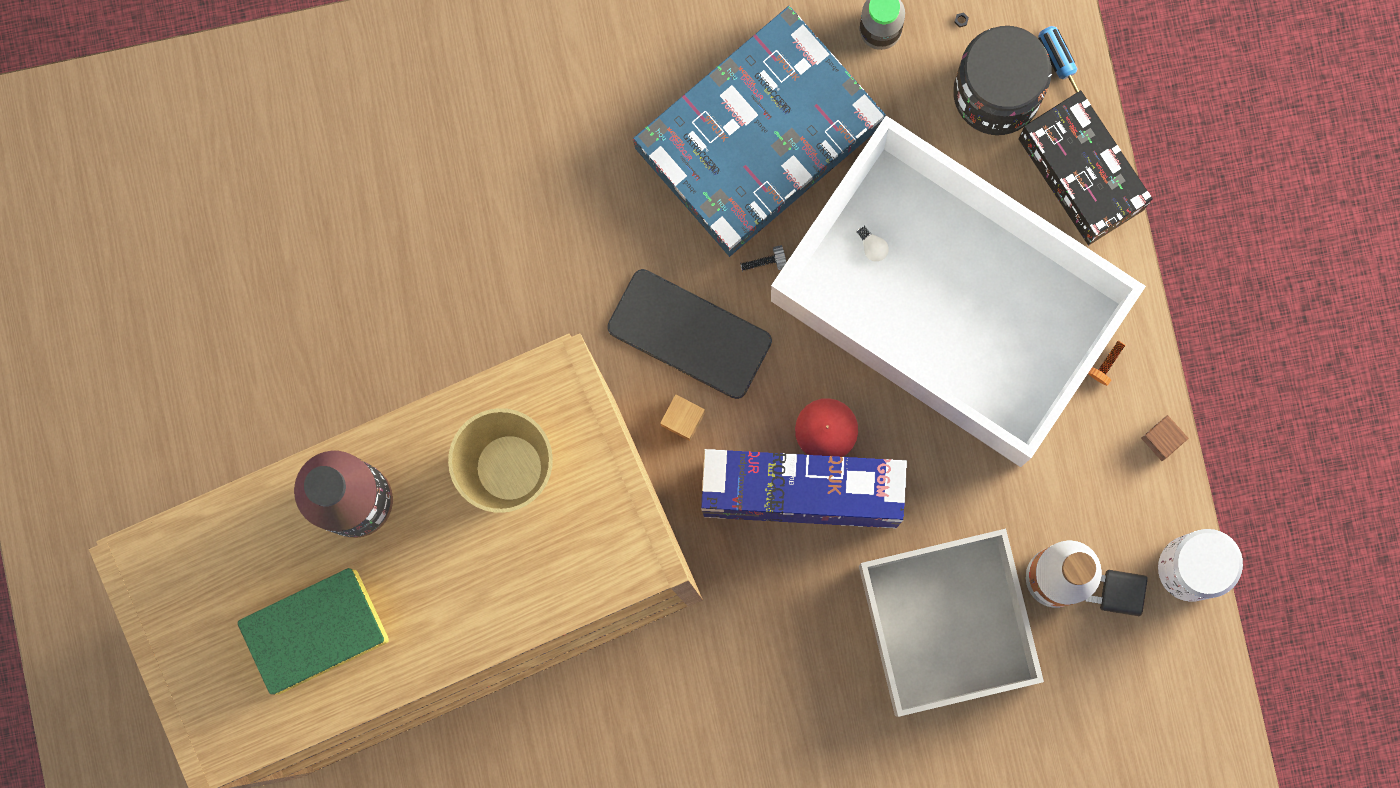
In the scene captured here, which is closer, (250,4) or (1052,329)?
(1052,329)

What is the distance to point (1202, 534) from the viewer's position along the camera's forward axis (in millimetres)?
2876

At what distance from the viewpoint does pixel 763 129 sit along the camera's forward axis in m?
2.985

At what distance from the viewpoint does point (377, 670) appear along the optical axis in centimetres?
243.3

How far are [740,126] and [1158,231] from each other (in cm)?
101.8

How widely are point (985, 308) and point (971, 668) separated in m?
0.360

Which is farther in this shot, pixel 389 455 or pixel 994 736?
pixel 994 736

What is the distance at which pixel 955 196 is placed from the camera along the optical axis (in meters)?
3.033

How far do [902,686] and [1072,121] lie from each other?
58.3 cm

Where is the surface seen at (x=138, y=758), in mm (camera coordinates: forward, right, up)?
(2999, -559, -363)

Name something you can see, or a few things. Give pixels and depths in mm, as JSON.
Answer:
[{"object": "bulb", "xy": [873, 245], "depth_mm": 3006}, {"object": "bottle", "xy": [882, 23], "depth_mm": 2962}]

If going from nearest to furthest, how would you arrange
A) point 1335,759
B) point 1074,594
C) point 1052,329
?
1. point 1074,594
2. point 1052,329
3. point 1335,759

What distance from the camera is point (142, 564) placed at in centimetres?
244.5

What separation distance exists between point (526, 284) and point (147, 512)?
444mm

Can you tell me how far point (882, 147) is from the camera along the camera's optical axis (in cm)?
300.6

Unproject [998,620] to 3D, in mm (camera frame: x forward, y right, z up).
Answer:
(2991, 296, -225)

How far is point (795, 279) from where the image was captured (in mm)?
3022

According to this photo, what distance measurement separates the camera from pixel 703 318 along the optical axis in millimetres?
3021
